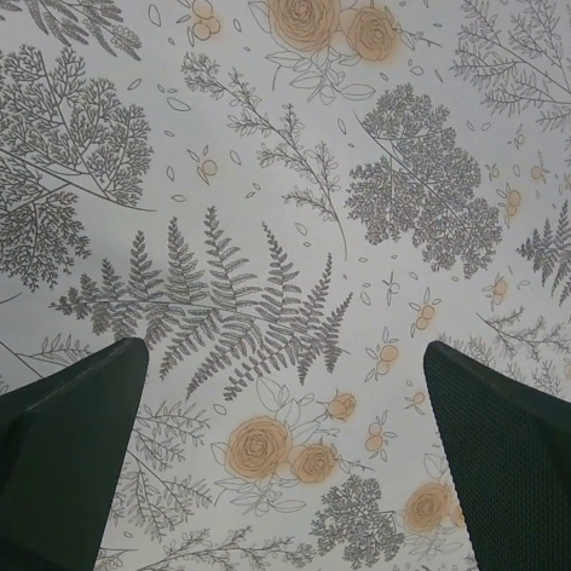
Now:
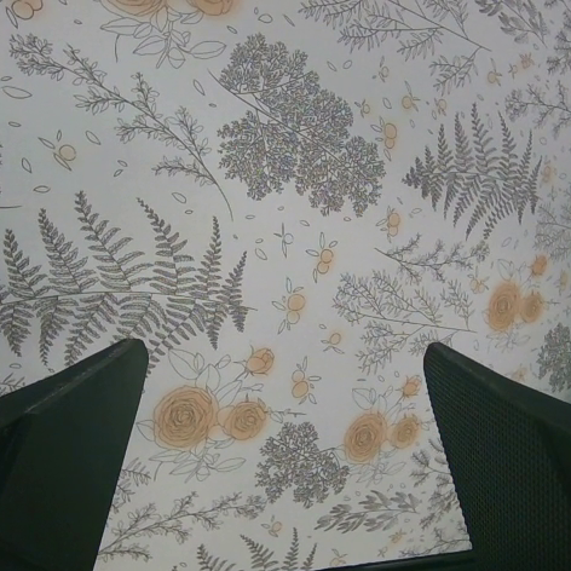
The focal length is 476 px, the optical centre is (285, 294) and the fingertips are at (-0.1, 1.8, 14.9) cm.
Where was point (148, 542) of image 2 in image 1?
[194, 568]
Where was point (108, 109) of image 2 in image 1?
[255, 133]
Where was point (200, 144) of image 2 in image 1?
[331, 181]
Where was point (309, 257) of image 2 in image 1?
[410, 310]
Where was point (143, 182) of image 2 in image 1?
[271, 207]
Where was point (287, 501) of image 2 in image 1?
[336, 557]
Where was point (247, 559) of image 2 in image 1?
out of view
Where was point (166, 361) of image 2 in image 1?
[253, 387]
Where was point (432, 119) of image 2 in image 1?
[558, 193]
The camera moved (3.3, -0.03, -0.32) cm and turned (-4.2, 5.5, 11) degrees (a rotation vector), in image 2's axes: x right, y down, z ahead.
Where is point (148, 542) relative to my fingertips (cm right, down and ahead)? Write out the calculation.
Same point in image 1: (194, 568)
Lens distortion: small
With the camera's turn undone = (194, 568) rotated by (4.2, -5.5, -11) degrees = (201, 544)
Parallax in x = 201 - 148 = 53 px
Pixels from centre = 201 - 285 = -84 px
Depth = (focal length · move right - pixels from centre · move ahead) / parallax = (476 · 3.3 - (-84) · (-0.32)) / 53 = (1570.8 - 26.88) / 53 = 1543.92 / 53 = 29.1 cm
Right of the camera ≈ -8.5 cm
Down from the camera ≈ 15.3 cm
From the fingertips = (right, down, depth) - fingertips = (-8.5, 15.3, 29.1) - (-0.1, 1.8, 14.9) = (-8.4, 13.5, 14.2) cm
Is that point where the fingertips would close? no
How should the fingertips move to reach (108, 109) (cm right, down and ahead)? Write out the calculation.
Same point in image 1: (255, 133)
Lens distortion: small
With the camera's turn undone = (255, 133) rotated by (4.2, -5.5, -11) degrees = (172, 104)
Parallax in x = 172 - 108 = 64 px
Pixels from centre = 172 - 285 = -113 px
Depth = (focal length · move right - pixels from centre · move ahead) / parallax = (476 · 3.3 - (-113) · (-0.32)) / 64 = (1570.8 - 36.16) / 64 = 1534.64 / 64 = 24.0 cm
Right of the camera ≈ -9.0 cm
Down from the camera ≈ -9.4 cm
From the fingertips = (right, down, depth) - fingertips = (-9.0, -9.4, 24.0) - (-0.1, 1.8, 14.9) = (-8.9, -11.2, 9.1) cm
Is that point where the fingertips would close? no
